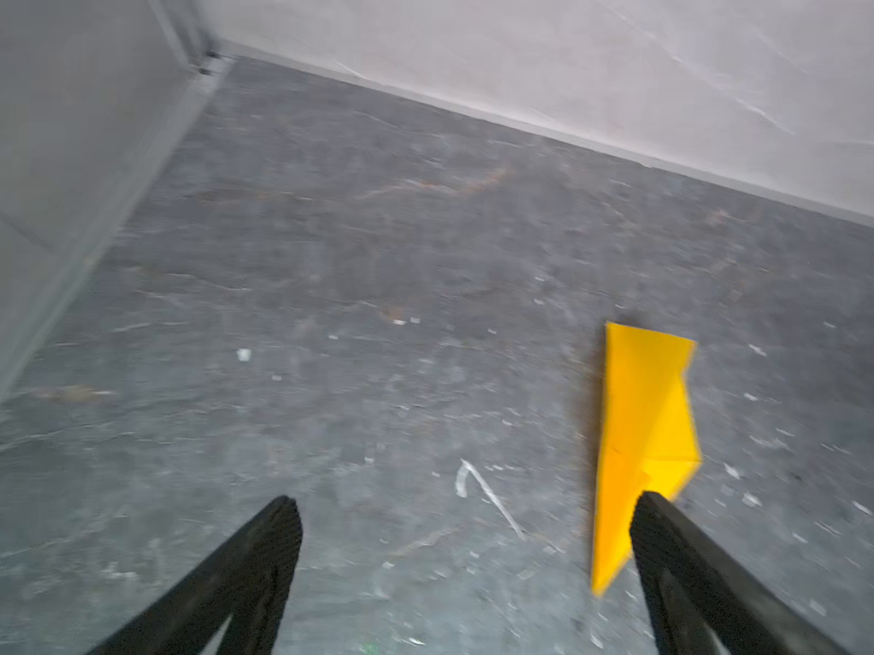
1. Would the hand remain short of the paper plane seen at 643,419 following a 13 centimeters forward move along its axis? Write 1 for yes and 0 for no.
1
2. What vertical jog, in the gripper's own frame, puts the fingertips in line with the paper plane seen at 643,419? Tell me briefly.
Shift 11.9 centimeters down.
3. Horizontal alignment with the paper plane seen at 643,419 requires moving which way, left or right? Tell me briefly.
Right, I think.
